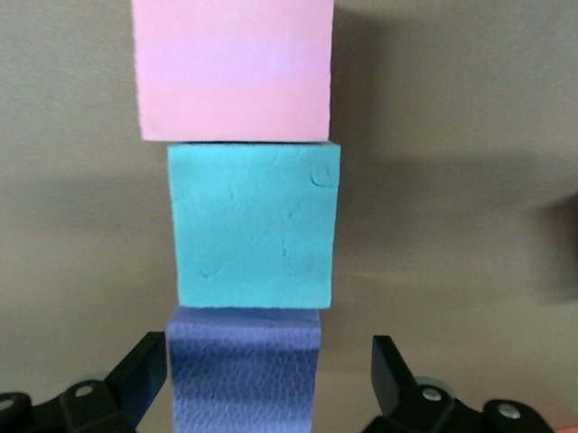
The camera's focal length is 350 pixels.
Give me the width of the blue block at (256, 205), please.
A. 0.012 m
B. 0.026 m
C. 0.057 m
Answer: C
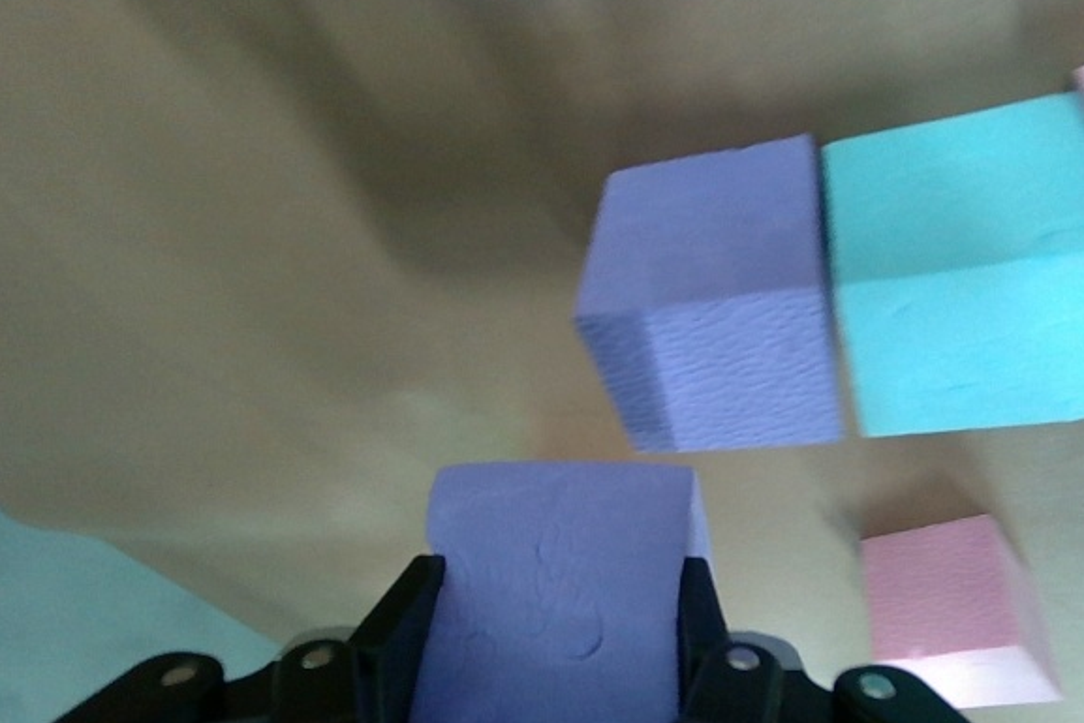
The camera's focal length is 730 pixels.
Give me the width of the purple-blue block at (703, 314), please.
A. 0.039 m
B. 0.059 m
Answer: B
